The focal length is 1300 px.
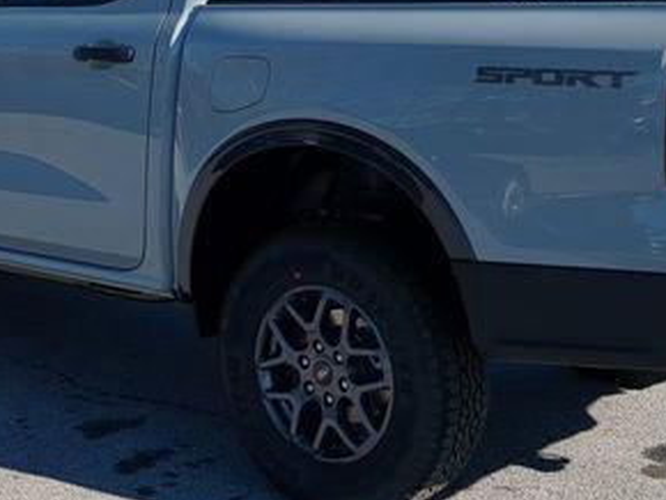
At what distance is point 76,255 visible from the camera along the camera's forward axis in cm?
440

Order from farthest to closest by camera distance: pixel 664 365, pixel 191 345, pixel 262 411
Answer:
pixel 191 345, pixel 262 411, pixel 664 365

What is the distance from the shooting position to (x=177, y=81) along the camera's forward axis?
13.0 ft

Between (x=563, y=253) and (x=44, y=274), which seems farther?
(x=44, y=274)

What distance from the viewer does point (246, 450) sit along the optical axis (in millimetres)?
4041

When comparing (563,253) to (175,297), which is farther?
(175,297)

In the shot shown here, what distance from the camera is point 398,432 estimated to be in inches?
145

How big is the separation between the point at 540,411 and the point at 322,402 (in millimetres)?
1247

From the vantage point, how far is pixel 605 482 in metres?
4.17

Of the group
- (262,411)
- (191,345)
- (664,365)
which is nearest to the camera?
(664,365)

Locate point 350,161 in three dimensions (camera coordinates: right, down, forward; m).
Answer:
(0.05, -0.25, 3.73)

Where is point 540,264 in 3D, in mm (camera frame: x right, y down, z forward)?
(532, 37, 3343)

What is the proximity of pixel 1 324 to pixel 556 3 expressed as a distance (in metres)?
3.44

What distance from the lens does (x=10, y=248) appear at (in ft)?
15.2

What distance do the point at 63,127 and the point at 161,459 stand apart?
3.75ft

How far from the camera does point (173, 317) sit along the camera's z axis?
19.9 feet

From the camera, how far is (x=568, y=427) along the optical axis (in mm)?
4665

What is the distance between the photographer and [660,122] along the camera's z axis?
3096 mm

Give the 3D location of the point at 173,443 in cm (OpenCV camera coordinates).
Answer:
(-54, 65, 445)

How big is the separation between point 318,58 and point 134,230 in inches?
37.0

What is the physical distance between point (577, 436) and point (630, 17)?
6.23 ft

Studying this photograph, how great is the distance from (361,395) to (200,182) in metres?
0.80

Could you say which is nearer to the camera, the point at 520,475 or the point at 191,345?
the point at 520,475
